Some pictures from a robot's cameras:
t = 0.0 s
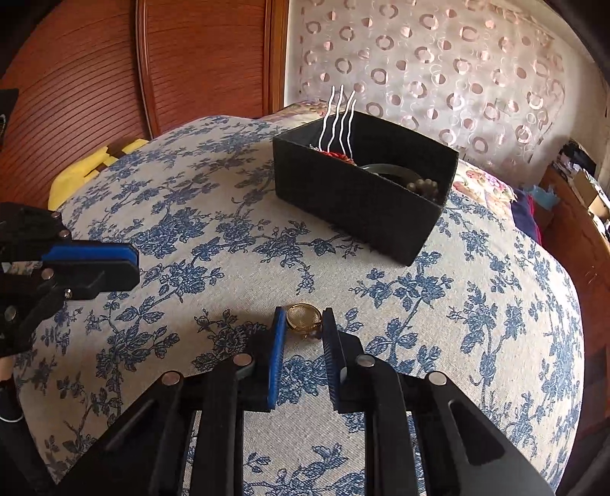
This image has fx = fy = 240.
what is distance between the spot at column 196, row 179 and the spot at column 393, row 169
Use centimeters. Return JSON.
{"result_cm": 19.5}

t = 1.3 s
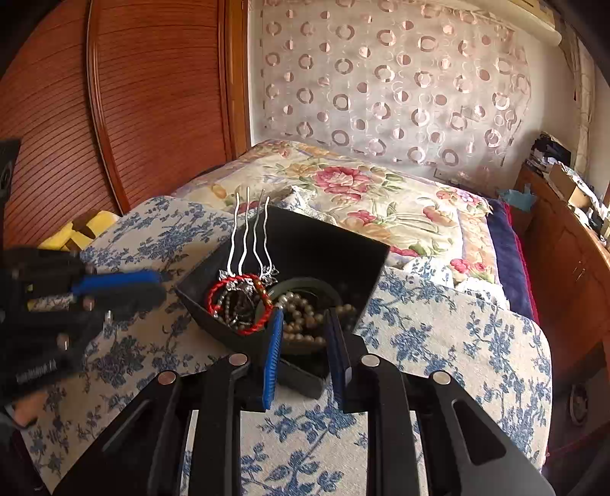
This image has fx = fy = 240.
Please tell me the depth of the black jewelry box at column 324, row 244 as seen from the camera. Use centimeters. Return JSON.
{"result_cm": 21.5}

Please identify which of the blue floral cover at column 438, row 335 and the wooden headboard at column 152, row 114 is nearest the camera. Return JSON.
{"result": "blue floral cover"}

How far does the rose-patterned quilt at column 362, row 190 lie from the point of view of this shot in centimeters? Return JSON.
{"result_cm": 96.5}

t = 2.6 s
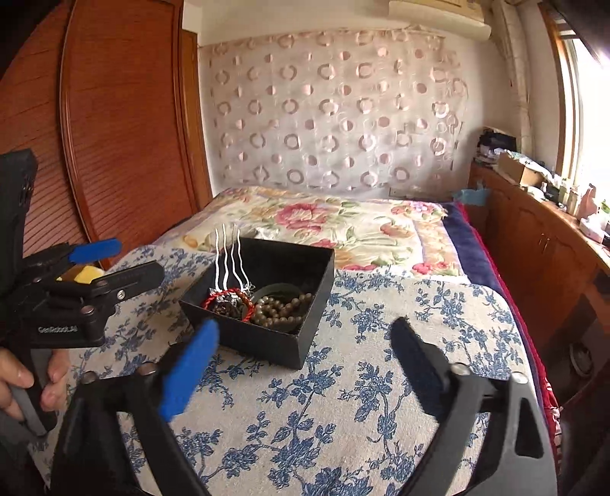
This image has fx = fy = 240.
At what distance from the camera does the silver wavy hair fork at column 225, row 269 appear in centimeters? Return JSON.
{"result_cm": 26.8}

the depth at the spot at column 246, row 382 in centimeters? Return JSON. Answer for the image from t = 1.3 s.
{"result_cm": 7.1}

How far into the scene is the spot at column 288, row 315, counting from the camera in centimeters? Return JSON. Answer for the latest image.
{"result_cm": 22.7}

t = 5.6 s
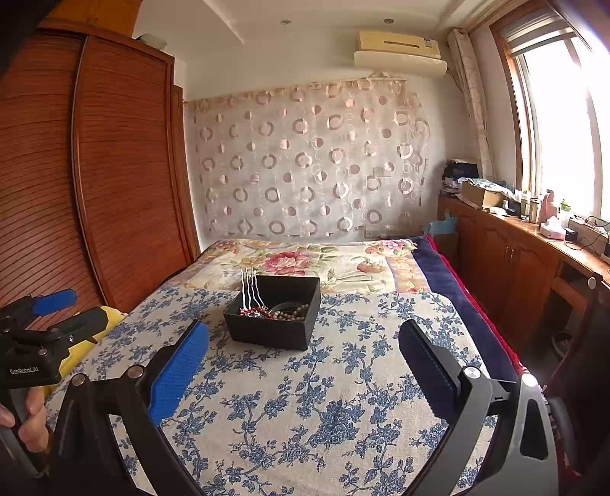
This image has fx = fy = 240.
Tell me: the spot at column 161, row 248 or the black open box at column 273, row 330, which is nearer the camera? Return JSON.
{"result": "black open box at column 273, row 330"}

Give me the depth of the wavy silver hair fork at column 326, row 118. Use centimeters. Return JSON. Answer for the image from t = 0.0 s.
{"result_cm": 19.4}

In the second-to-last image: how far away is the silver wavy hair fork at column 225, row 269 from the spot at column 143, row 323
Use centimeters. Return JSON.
{"result_cm": 14.0}

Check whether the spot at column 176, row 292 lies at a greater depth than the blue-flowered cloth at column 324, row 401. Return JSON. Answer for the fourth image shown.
{"result": true}

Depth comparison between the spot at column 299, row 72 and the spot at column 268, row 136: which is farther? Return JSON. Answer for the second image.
{"result": "spot at column 268, row 136"}

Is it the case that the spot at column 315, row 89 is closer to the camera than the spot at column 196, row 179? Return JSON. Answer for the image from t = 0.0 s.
{"result": false}

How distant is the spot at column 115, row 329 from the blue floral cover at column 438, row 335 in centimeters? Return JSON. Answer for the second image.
{"result_cm": 32.7}

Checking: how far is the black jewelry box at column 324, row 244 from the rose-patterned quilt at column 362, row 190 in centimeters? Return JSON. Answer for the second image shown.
{"result_cm": 83.2}

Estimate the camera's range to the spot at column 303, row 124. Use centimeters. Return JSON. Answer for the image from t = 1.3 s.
{"result_cm": 184.9}

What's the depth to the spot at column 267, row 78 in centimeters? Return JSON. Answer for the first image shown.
{"result_cm": 101.2}

